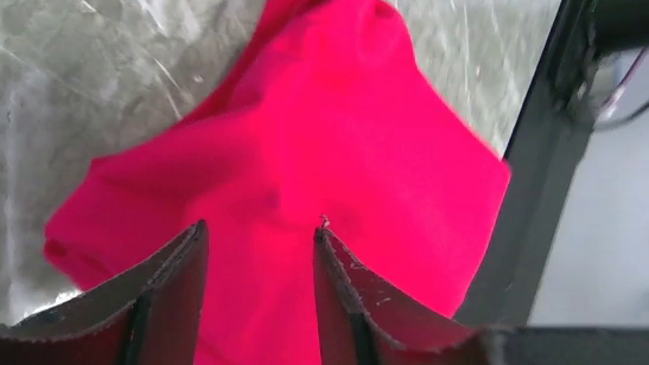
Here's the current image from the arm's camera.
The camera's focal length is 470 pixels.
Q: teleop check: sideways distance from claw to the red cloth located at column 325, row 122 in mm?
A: Best guess: 27 millimetres to the right.
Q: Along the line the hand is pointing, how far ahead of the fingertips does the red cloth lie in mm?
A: The red cloth is 79 millimetres ahead.
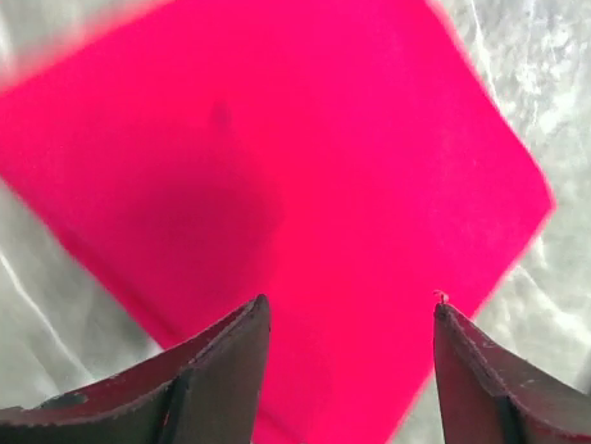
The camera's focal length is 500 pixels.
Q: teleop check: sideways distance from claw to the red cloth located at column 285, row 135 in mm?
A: Best guess: 34 millimetres to the left.
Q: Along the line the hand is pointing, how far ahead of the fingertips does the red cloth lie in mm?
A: The red cloth is 107 millimetres ahead.
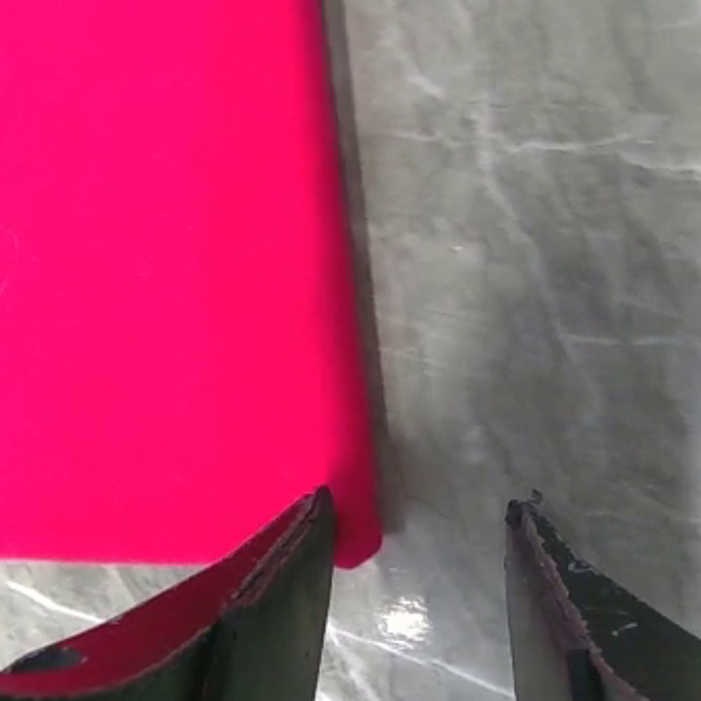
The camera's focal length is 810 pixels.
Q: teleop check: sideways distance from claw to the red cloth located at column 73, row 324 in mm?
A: Best guess: 76 millimetres to the left.
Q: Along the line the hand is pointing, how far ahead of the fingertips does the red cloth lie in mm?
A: The red cloth is 45 millimetres ahead.
